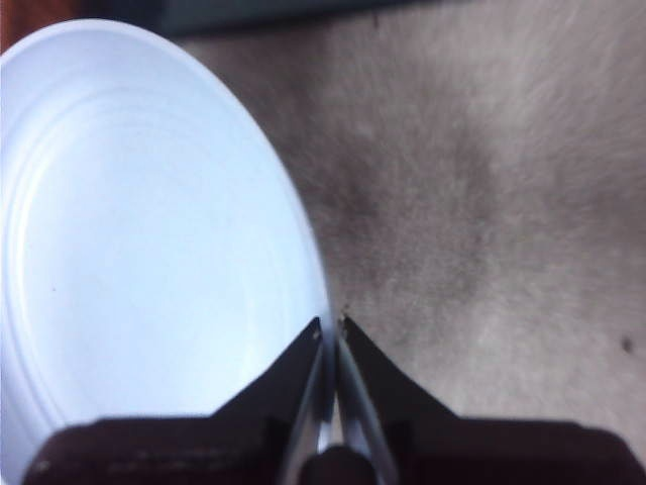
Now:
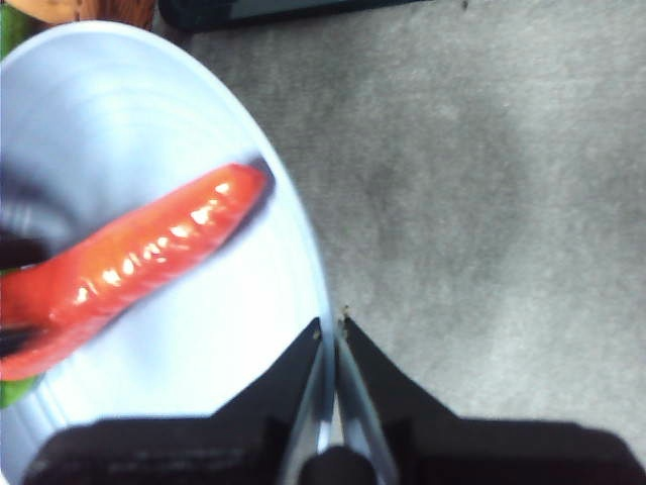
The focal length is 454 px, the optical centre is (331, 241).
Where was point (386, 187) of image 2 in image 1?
[311, 204]
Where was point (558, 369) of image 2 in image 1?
[473, 374]
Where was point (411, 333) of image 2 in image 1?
hidden
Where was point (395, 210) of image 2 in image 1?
[321, 227]
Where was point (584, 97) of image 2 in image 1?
[486, 117]
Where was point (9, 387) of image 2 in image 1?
out of view
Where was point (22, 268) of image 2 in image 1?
out of view
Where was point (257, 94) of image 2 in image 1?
hidden
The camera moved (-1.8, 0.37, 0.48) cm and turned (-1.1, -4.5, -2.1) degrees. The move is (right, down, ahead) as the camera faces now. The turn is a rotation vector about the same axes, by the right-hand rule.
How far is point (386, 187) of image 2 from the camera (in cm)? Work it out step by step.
Match in image 1: (311, 204)
Lens distortion: small
With the camera's turn undone = (311, 204) rotated by (1.1, 4.5, 2.1) degrees = (348, 195)
Disparity in x = 348 - 386 = -38 px
Pixels from centre = 348 - 331 = 17 px
Depth = (focal length * move right - pixels from centre * move ahead) / disparity = (454 * (-1.8) - 17 * 0.48) / (-38) = (-817.2 - 8.16) / (-38) = -825.36 / (-38) = 21.7 cm
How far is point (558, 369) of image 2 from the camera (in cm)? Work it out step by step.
Match in image 1: (473, 374)
Lens distortion: small
With the camera's turn undone = (473, 374) rotated by (1.1, 4.5, 2.1) degrees = (507, 374)
Disparity in x = 507 - 558 = -51 px
Pixels from centre = 507 - 331 = 176 px
Depth = (focal length * move right - pixels from centre * move ahead) / disparity = (454 * (-1.8) - 176 * 0.48) / (-51) = (-817.2 - 84.48) / (-51) = -901.68 / (-51) = 17.7 cm
